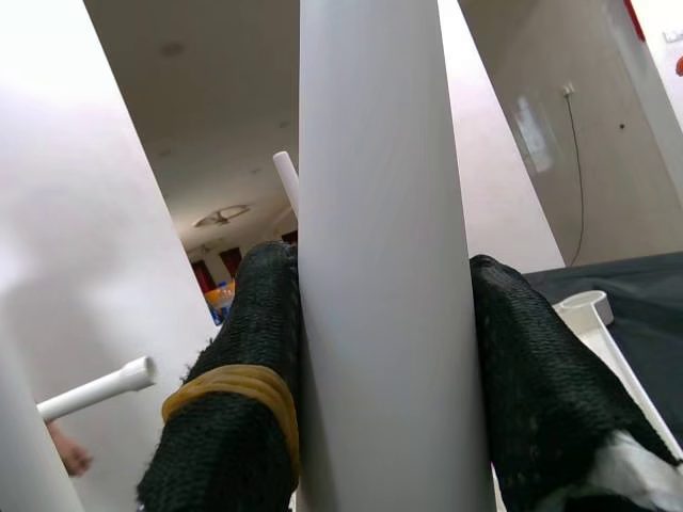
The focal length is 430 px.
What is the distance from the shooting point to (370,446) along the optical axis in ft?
0.222

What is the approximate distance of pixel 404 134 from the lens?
2.99 inches

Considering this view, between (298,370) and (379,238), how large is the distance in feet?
0.087

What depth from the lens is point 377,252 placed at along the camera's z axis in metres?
0.073

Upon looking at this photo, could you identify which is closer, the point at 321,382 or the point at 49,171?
the point at 321,382

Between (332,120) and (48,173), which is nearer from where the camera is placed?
(332,120)

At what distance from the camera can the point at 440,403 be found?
6.9 centimetres

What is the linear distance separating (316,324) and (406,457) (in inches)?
1.00

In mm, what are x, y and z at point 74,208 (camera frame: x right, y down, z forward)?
(-547, -84, 877)

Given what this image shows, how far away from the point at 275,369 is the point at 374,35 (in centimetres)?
6.0

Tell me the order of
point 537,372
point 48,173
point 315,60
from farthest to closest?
point 48,173, point 315,60, point 537,372

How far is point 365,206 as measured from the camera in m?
0.074

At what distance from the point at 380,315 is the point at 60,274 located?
95.2cm

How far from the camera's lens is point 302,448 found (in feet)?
0.239

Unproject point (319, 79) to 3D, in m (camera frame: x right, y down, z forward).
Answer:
(-0.004, -0.032, 0.081)

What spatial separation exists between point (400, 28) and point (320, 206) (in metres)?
0.036

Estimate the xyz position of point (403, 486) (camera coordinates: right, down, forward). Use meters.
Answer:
(0.010, 0.037, 0.066)

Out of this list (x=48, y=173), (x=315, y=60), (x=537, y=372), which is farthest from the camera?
(x=48, y=173)

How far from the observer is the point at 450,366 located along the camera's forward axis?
7.2cm

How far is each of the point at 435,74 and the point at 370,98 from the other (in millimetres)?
16

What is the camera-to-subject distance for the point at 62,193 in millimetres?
868

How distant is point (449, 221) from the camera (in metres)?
0.078

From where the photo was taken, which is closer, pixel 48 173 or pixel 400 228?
pixel 400 228
